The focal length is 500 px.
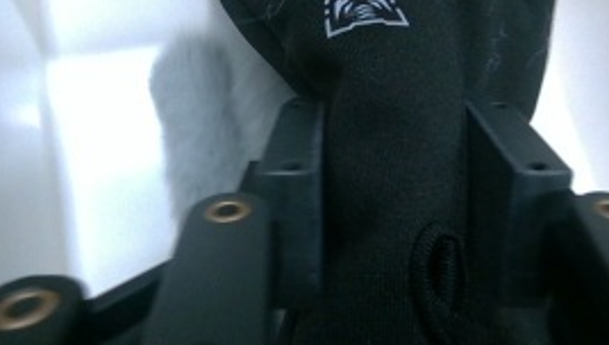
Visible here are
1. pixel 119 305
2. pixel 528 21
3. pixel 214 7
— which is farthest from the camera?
pixel 214 7

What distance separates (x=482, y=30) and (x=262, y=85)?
0.108 meters

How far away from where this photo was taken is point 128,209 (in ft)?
0.616

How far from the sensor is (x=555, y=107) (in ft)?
0.718

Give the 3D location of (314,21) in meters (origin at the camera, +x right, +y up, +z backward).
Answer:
(0.002, 0.034, -0.110)

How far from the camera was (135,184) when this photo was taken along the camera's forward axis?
0.190 metres

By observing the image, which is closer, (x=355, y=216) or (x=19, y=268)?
(x=355, y=216)

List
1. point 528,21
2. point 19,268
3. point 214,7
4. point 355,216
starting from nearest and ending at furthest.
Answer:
point 355,216
point 528,21
point 19,268
point 214,7

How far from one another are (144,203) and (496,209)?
139mm

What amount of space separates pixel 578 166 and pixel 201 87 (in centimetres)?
16.9

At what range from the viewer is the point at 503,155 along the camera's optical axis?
83 mm

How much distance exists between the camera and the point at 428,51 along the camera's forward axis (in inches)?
3.96

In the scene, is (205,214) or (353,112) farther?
(353,112)

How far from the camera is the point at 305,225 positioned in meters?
0.083

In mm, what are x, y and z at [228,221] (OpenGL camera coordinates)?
(-11, -7, -74)

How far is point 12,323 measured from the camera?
0.061 meters

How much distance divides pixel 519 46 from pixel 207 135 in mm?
121

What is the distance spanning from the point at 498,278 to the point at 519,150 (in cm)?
2.3

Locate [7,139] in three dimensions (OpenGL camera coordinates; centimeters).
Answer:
(-10.5, 1.2, -18.9)

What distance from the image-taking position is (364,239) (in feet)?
0.304

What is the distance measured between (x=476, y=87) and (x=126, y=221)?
13.3cm

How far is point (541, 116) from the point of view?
0.217 meters
